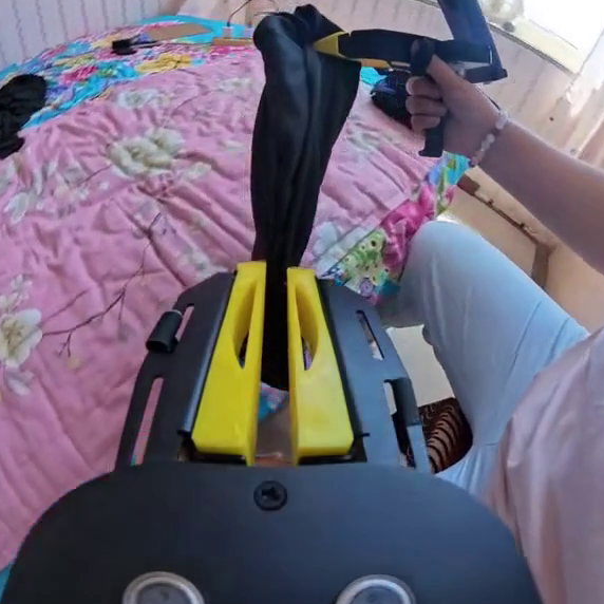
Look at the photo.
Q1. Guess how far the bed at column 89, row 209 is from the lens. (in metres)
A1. 0.465 metres

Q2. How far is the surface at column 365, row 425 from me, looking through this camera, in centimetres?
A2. 6.9 centimetres

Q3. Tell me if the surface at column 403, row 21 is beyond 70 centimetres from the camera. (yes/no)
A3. yes

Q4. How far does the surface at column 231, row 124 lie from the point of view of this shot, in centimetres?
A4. 64.3 centimetres

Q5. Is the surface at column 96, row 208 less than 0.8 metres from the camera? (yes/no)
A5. yes

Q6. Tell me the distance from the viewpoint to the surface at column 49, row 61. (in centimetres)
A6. 83.9 centimetres

